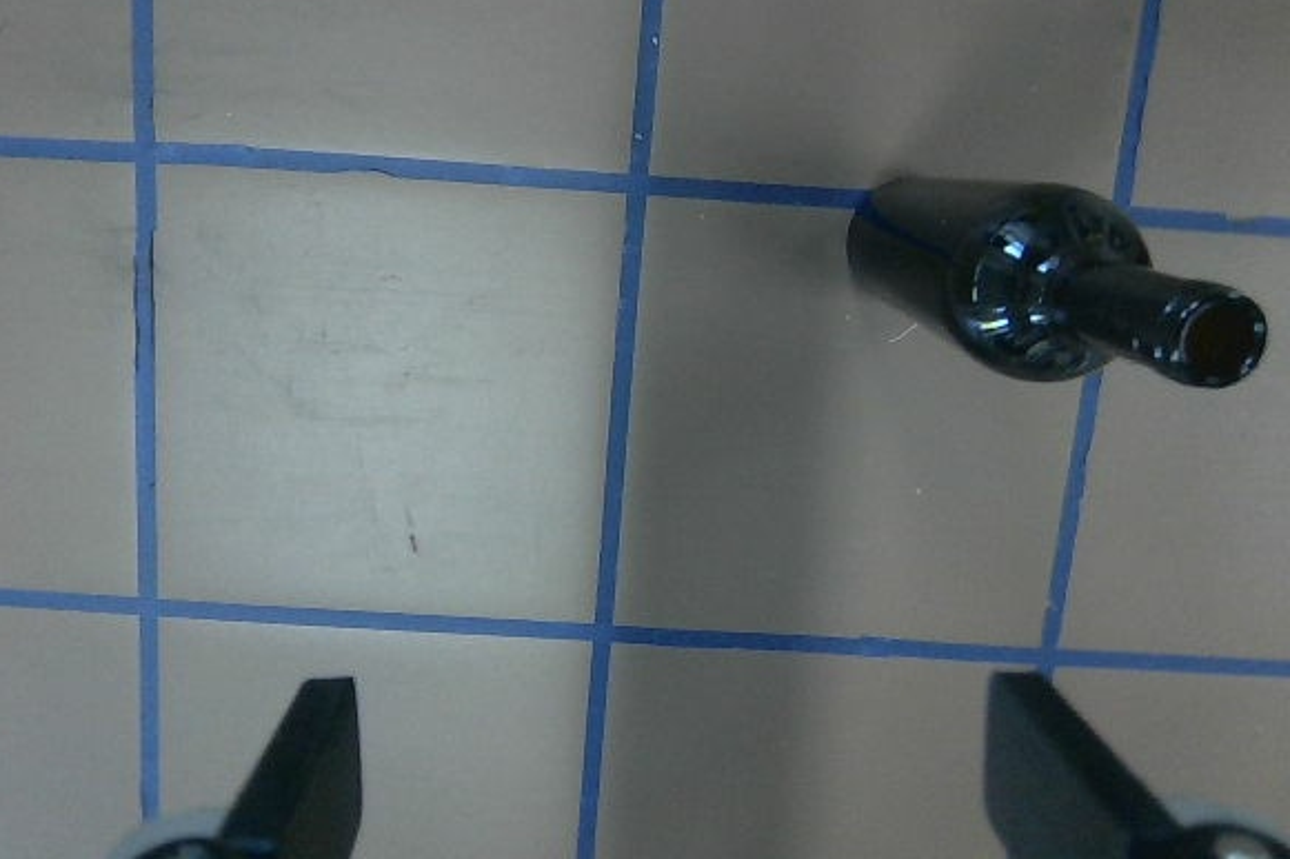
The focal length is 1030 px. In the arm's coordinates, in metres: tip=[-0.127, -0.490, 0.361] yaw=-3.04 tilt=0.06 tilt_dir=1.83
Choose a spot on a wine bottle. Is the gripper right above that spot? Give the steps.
Wine bottle: pixel (1035, 271)
Spot straight below the gripper: (603, 327)
Offset right in the image ≈ 0.141 m
Offset up in the image ≈ 0.045 m
Image right, in the arm's axes = (cos(yaw), sin(yaw)) = (cos(-3.04), sin(-3.04)) = (-0.995, -0.101)
Image up, in the arm's axes = (-sin(yaw), cos(yaw)) = (0.101, -0.995)
Move = offset right × image right + offset up × image up = 0.141 × (-0.995, -0.101) + 0.045 × (0.101, -0.995) = (-0.136, -0.059) m
Target = tip + move = (-0.127, -0.490) + (-0.136, -0.059) = (-0.263, -0.549) m
Distance to move = √((-0.136)² + (-0.059)²) = 0.148 m
Lined up (within 0.02 m)? 0.148 ≥ 0.02, so no
